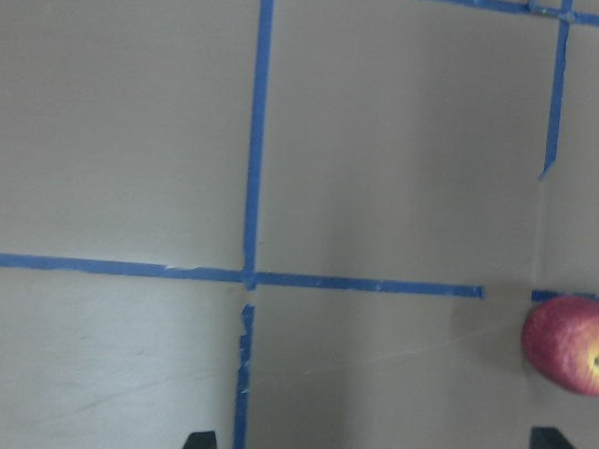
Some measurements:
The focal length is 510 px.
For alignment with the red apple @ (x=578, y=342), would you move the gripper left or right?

Right!

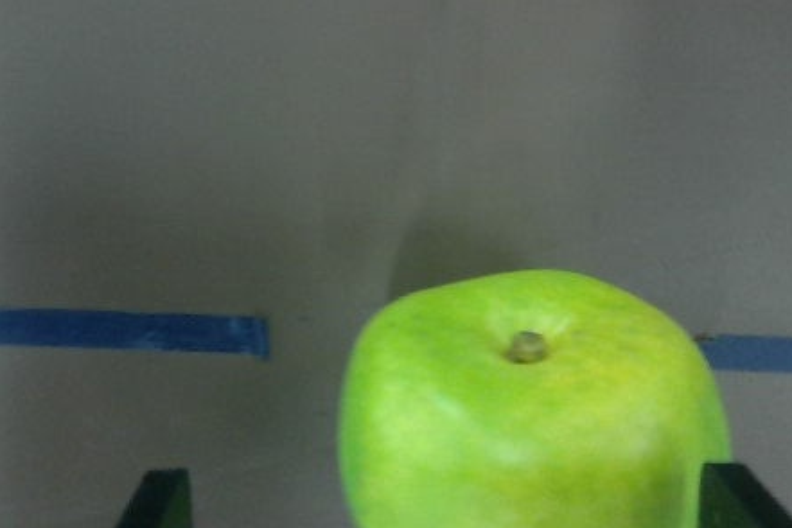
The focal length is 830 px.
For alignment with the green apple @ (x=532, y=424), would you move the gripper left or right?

Right!

